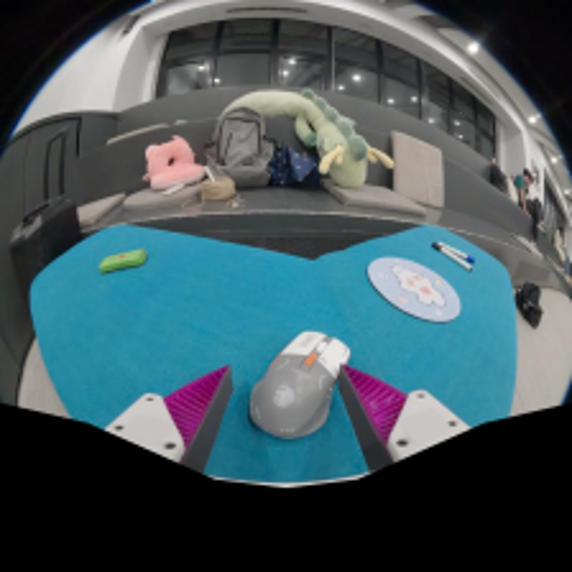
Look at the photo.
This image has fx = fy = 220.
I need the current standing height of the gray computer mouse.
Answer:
about 3.4 cm
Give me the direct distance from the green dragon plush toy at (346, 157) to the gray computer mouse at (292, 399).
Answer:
about 99.5 cm
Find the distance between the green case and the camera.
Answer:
about 35.9 cm
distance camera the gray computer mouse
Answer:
about 16.6 cm
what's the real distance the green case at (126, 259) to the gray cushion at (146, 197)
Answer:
about 59.3 cm
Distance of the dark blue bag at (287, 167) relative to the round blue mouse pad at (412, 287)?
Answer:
about 89.6 cm
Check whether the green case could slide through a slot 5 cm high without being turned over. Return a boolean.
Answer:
true
